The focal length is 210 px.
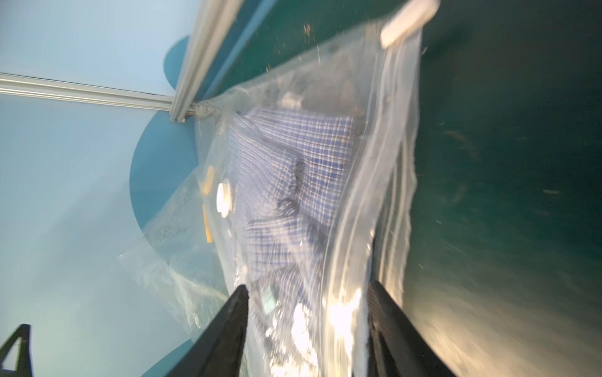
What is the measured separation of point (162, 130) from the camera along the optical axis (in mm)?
634

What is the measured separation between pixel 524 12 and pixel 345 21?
11.1 cm

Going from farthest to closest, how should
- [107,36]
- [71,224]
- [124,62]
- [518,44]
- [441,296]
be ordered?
[71,224], [124,62], [107,36], [441,296], [518,44]

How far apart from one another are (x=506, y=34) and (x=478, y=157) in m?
0.058

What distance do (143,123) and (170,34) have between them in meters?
0.330

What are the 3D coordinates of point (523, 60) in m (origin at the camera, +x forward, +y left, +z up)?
(0.102, -0.109, 0.056)

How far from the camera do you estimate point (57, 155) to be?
20.12 inches

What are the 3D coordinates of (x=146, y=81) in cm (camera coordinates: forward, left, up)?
(53.7, 38.9, 24.2)

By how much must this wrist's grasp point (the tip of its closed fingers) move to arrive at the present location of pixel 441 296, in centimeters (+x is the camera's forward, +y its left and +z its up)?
(3.8, -9.0, -1.6)

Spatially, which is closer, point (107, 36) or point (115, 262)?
point (107, 36)

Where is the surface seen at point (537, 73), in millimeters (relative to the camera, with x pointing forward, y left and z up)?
(98, -111, 48)

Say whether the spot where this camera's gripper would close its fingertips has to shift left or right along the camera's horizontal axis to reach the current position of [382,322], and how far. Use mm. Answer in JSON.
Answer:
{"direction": "right", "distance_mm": 29}

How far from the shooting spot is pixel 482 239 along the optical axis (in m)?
0.117

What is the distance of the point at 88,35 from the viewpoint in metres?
0.368

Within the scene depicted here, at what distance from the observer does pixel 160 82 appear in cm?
54.1

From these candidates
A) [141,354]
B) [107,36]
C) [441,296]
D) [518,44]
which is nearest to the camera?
[518,44]

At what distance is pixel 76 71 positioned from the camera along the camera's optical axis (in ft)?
1.549

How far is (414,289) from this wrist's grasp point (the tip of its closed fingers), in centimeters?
9.6

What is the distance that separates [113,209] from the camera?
567mm

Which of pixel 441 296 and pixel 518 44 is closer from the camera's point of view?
pixel 518 44

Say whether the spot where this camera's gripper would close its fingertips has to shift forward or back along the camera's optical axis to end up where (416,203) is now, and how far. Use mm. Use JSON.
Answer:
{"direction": "forward", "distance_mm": 48}

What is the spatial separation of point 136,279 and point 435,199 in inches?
29.42

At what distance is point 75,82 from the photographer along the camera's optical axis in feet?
1.683

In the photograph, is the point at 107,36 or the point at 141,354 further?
the point at 141,354

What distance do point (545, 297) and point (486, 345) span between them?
40 mm

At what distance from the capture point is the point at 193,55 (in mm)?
343

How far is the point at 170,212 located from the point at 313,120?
24.93 inches
